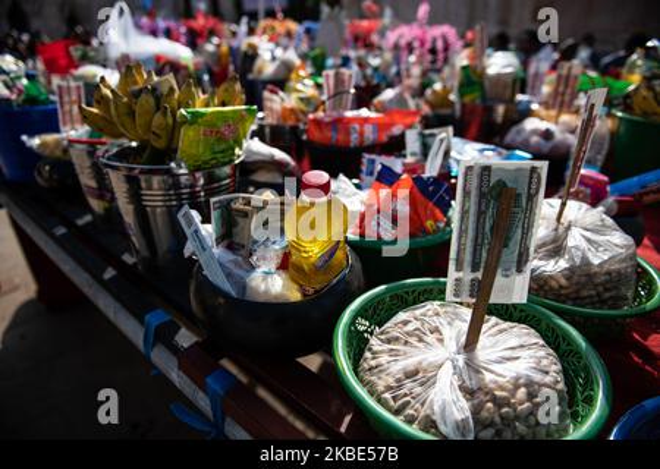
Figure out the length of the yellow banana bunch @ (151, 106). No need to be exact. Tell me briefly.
Approximately 250 millimetres.
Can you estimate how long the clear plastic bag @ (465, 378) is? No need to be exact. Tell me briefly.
close to 221 millimetres
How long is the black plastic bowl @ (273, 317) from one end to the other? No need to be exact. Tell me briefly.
About 204 millimetres, I think.
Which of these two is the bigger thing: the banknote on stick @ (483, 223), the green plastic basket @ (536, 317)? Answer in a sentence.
The green plastic basket is the larger one.
